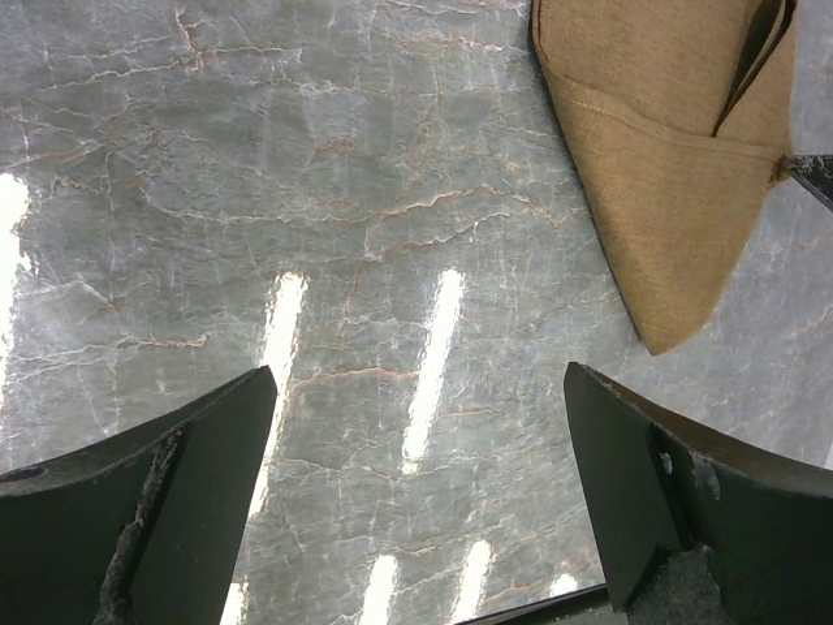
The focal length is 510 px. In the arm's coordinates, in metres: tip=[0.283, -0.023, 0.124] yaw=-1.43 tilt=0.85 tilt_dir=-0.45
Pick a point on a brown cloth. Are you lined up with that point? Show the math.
Brown cloth: pixel (672, 90)
Going straight down, the gripper lands at: (291, 311)
Gap right in the picture ≈ 0.284 m
Gap up in the picture ≈ 0.129 m
Picture right, in the arm's axes = (cos(yaw), sin(yaw)) = (cos(-1.43), sin(-1.43)) = (0.140, -0.990)
Picture up, in the arm's axes = (-sin(yaw), cos(yaw)) = (0.990, 0.140)
Move = gap right · picture right + gap up · picture up = 0.284 · (0.140, -0.990) + 0.129 · (0.990, 0.140) = (0.167, -0.263) m
New position = tip + move = (0.283, -0.023) + (0.167, -0.263) = (0.450, -0.286) m
Length of the move = √(0.167² + (-0.263)²) = 0.312 m
Lined up (within 0.02 m)? 0.312 ≥ 0.02, so no
